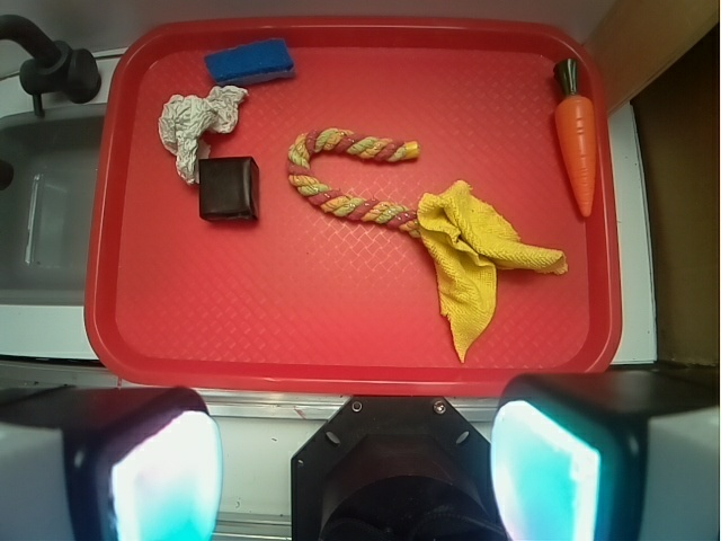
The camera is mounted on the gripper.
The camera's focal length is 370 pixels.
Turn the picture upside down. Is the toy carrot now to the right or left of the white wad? left
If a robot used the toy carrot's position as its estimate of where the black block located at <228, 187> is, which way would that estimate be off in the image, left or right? right
